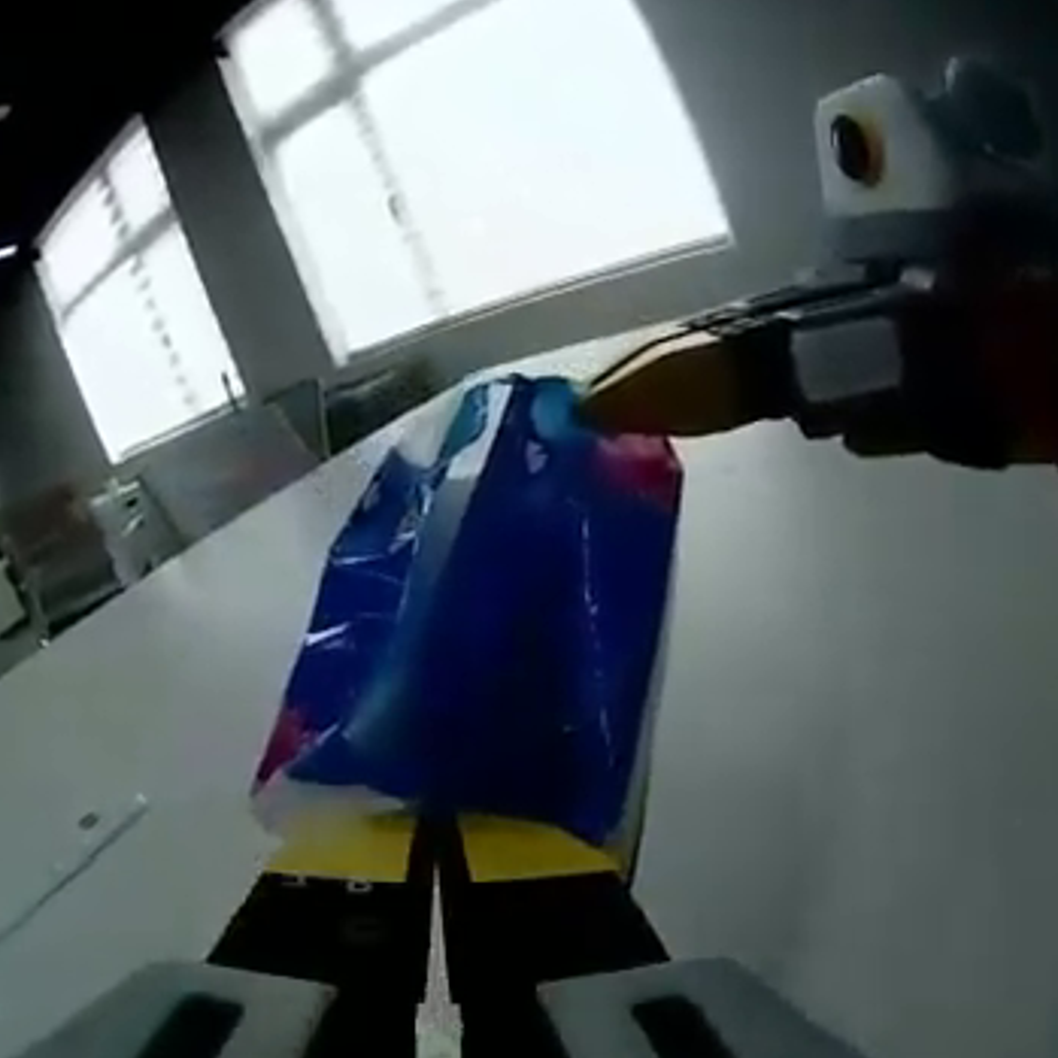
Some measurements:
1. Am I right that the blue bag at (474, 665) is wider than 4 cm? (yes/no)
Yes.
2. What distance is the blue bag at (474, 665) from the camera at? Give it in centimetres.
12.4 cm.
